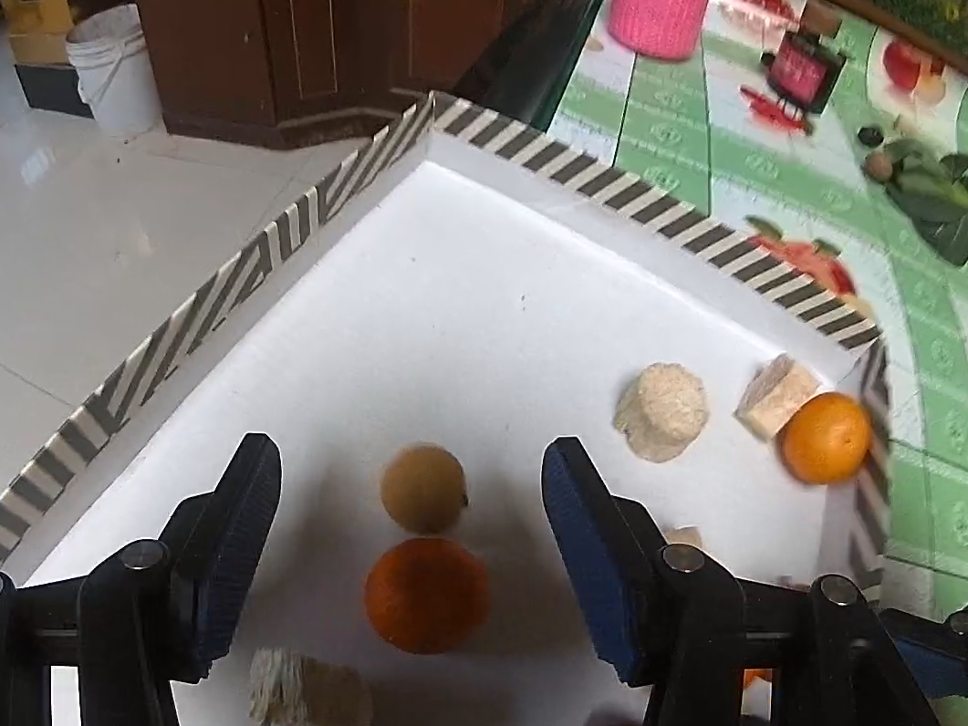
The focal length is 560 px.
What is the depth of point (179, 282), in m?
1.222
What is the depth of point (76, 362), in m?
1.077
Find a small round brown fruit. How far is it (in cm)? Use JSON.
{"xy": [423, 486], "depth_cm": 15.6}
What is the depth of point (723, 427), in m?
0.181
